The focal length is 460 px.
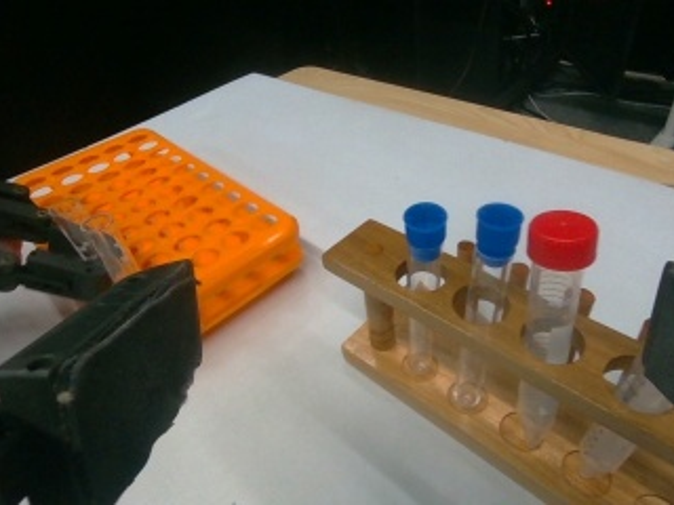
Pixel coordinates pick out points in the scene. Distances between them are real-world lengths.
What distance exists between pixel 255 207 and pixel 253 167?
15.0 cm

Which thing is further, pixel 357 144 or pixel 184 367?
pixel 357 144

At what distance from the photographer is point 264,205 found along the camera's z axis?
0.322m

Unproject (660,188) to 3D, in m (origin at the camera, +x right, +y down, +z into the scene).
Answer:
(0.260, -0.052, 0.346)

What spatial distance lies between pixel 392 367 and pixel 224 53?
132.9cm

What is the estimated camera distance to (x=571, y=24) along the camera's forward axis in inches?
70.18

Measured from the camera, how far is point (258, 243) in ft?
0.955

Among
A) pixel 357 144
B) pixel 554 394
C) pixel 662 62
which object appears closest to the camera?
pixel 554 394

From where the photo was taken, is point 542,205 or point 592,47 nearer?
point 542,205

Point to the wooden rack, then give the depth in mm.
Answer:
[519,356], 159 mm

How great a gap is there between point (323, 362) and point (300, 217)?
0.151m

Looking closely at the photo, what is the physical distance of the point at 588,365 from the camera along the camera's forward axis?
0.495ft

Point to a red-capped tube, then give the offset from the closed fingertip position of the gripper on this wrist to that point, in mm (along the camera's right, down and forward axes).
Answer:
[563,240], offset (49, -10, 19)

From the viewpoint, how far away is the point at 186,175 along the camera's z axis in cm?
36.8

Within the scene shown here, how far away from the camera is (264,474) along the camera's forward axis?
0.753ft

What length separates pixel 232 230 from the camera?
1.002ft

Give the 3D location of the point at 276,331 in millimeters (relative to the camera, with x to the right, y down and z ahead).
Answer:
(-38, 51, 298)

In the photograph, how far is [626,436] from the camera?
138 mm

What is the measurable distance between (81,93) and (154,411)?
119.8cm
